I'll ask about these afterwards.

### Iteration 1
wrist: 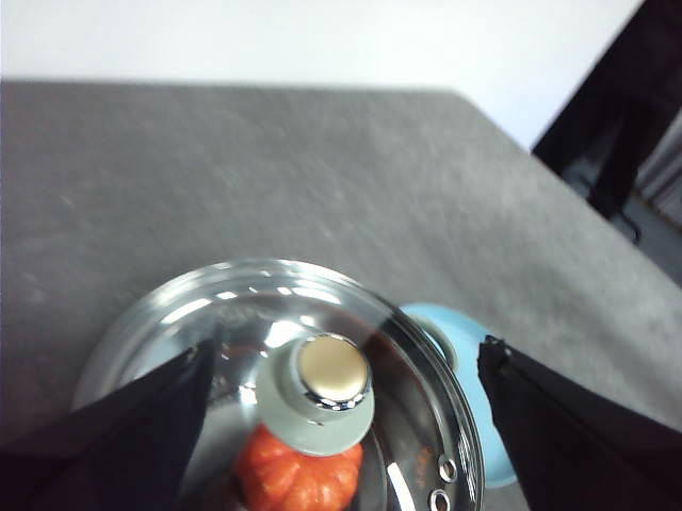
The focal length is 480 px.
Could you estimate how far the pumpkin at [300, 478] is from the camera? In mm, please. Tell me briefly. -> It's roughly 282 mm from the lens.
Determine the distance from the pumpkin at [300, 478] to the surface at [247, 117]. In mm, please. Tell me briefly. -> Straight line: 588 mm.
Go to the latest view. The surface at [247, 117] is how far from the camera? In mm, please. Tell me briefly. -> Maybe 743 mm.

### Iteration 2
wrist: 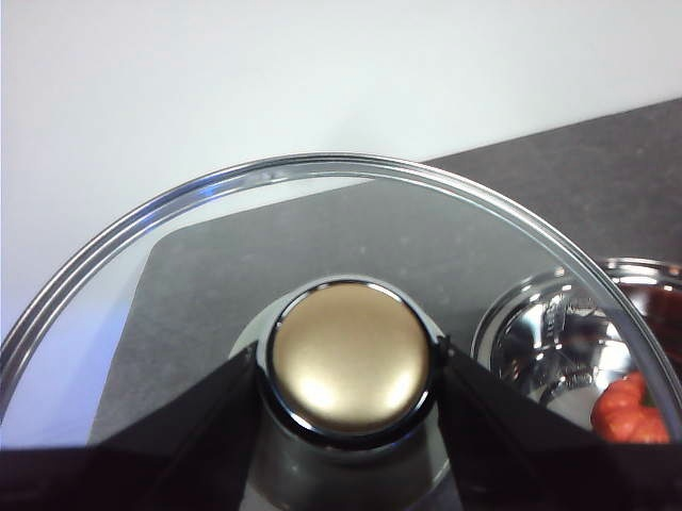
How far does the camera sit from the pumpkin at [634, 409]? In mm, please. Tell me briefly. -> It's about 344 mm away.
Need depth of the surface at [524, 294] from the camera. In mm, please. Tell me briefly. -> The depth is 422 mm.
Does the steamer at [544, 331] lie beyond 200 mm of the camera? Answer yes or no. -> Yes

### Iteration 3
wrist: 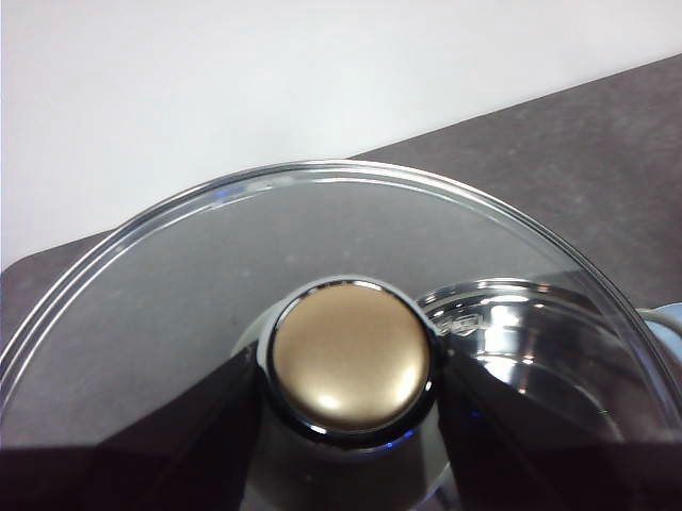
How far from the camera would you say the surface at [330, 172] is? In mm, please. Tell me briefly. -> The surface at [330, 172] sits about 191 mm away.
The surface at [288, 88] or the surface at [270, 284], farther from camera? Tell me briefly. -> My answer is the surface at [288, 88].
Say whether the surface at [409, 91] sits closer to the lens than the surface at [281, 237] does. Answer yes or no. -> No
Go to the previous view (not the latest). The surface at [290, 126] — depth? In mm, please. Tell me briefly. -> That's 794 mm.
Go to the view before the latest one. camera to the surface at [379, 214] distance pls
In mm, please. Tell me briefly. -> I'd say 790 mm.
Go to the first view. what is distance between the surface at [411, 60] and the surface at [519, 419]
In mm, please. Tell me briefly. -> ~973 mm
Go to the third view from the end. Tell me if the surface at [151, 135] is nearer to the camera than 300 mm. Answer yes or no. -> No
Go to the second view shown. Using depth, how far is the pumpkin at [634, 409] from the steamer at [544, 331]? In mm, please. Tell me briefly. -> roughly 102 mm
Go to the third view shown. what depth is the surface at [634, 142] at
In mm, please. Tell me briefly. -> I'd say 779 mm.
